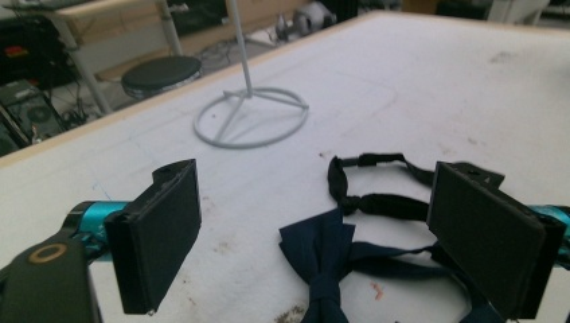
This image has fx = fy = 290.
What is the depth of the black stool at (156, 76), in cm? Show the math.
Real span ~ 29.4 cm
Opposite edges: (124, 87), (199, 62)
Span in the image = sqrt((199 - 124)**2 + (87 - 62)**2) = 79 px
Distance = focal length * real span / span in the image = 290 * 29.4 / 79 = 107.9 cm
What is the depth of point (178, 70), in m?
1.121
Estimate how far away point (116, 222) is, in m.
0.062
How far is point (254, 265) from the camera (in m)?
0.196
